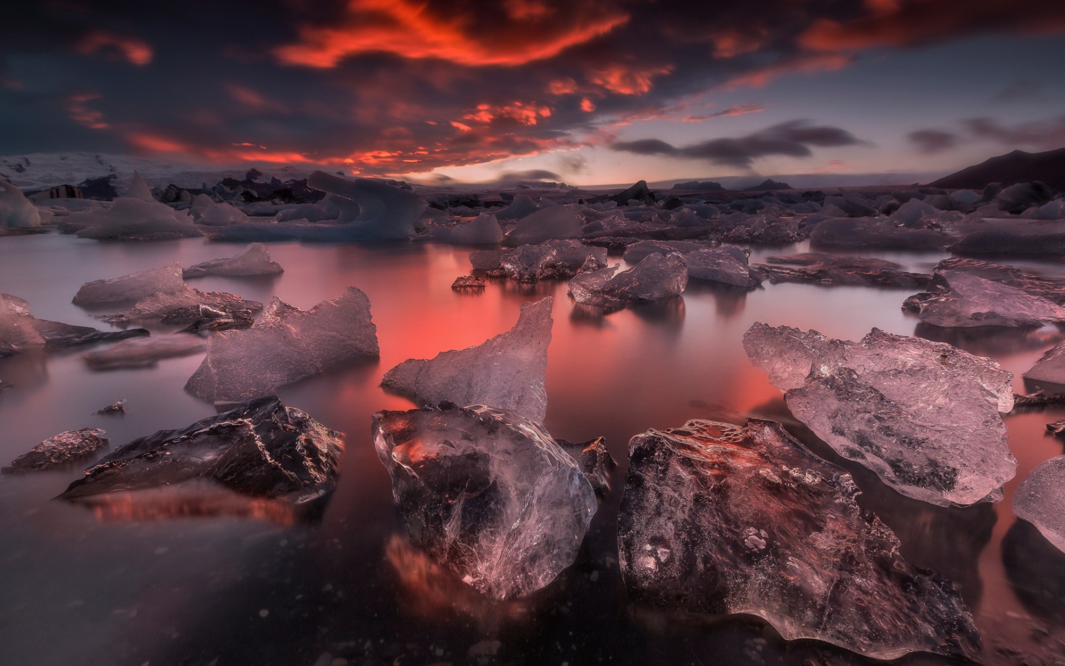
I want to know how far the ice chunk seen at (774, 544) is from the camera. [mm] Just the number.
1133
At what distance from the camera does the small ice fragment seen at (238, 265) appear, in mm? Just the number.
4883
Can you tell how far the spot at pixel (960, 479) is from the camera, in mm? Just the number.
1317
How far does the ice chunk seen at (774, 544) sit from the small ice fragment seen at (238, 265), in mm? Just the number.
4947
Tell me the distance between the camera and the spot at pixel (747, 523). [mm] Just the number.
1176
